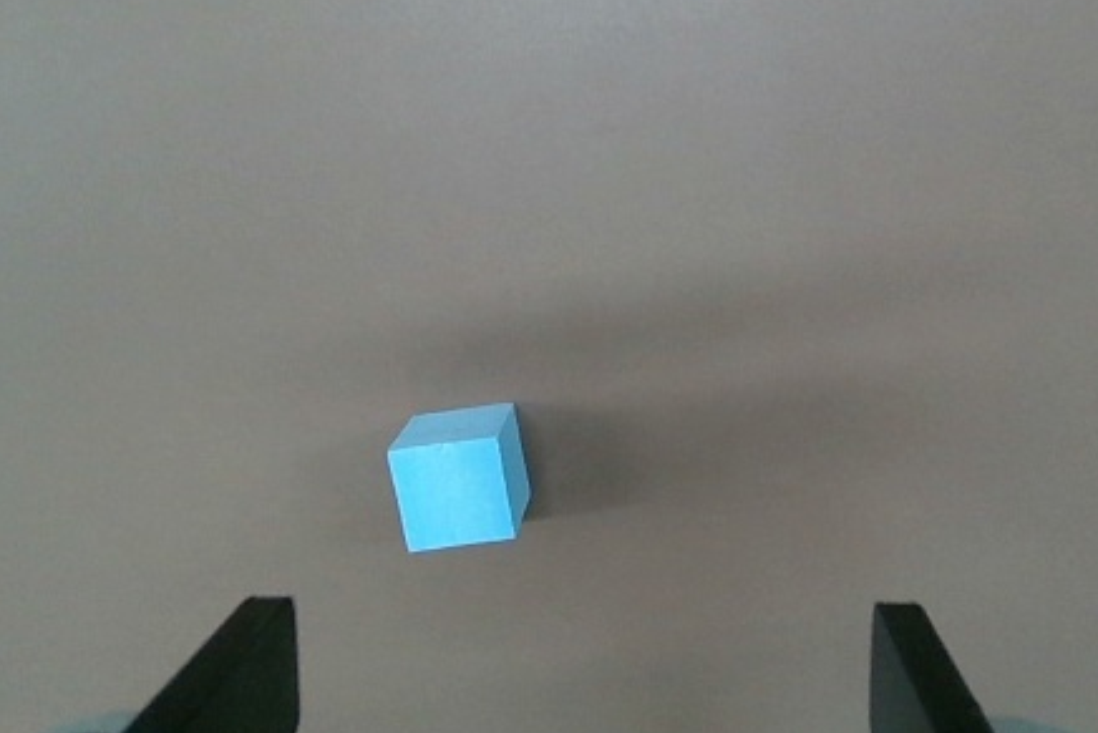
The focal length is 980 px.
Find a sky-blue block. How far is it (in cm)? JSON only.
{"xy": [459, 479], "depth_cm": 52.8}
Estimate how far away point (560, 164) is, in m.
0.553
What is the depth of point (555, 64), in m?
0.541
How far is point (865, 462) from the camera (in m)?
0.588
